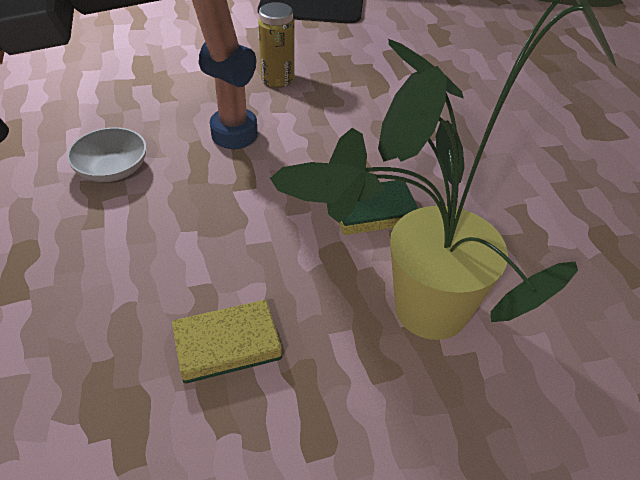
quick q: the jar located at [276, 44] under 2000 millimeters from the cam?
Yes
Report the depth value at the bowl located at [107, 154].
936 millimeters
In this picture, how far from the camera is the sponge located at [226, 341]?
684 millimeters
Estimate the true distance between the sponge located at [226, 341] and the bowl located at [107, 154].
419 millimeters
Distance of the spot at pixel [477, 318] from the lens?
746 millimeters
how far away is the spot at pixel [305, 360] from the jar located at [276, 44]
569 millimeters
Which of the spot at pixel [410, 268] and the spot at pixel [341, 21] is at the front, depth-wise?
The spot at pixel [410, 268]
